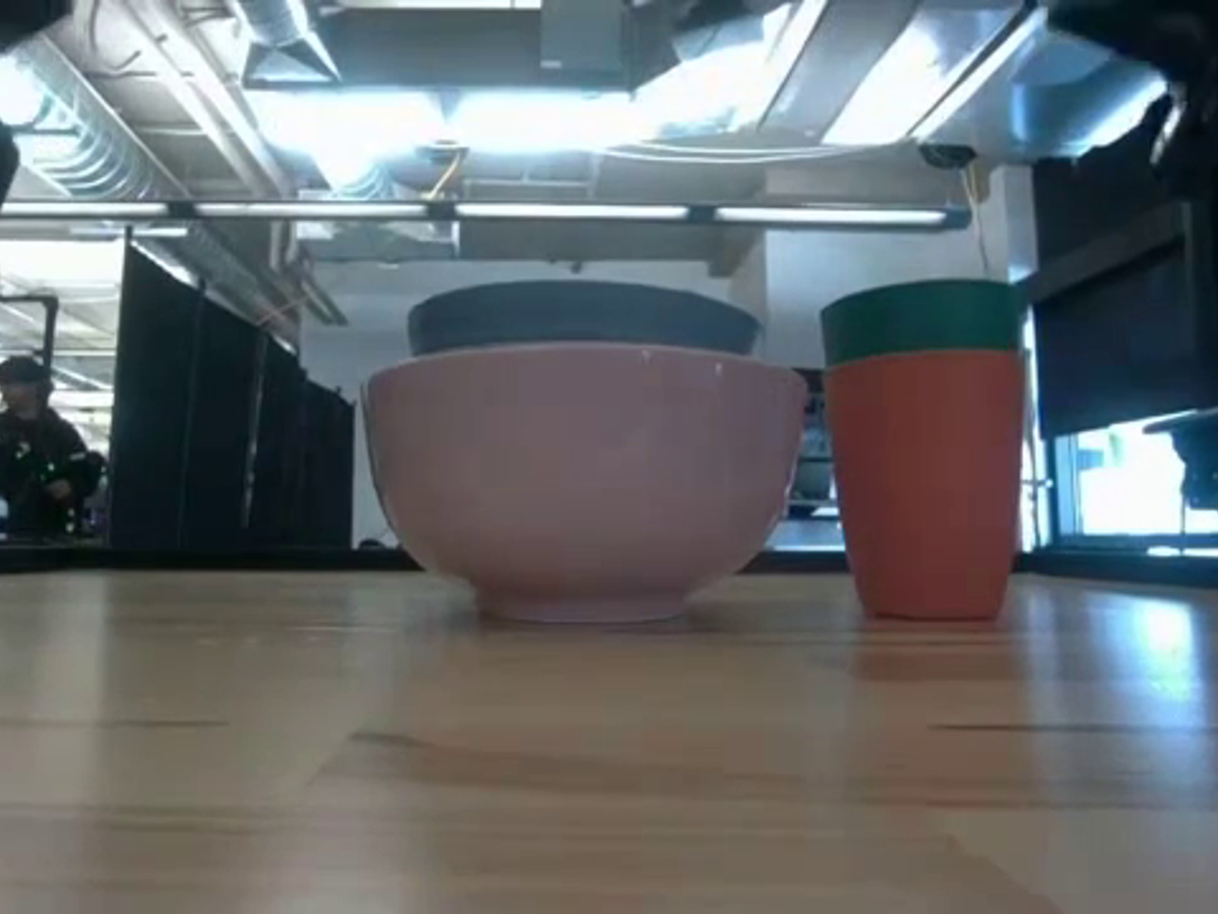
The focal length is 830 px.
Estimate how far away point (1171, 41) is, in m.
0.405
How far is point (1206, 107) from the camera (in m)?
0.440
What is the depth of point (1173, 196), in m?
0.453
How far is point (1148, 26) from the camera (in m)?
0.415
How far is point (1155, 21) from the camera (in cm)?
41.9
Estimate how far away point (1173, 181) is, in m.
0.447
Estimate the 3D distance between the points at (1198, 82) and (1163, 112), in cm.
7.1
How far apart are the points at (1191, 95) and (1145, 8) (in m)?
0.051
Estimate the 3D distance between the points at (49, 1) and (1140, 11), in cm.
50.8
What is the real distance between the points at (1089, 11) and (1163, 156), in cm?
11.0
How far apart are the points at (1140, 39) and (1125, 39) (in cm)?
0.6
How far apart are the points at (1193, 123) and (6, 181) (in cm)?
63.6
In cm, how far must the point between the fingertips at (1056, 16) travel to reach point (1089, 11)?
1.6
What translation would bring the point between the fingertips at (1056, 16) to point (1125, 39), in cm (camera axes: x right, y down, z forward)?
2.6, 1.8, -1.3
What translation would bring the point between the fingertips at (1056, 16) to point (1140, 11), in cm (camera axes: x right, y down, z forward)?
2.5, 1.0, -2.4
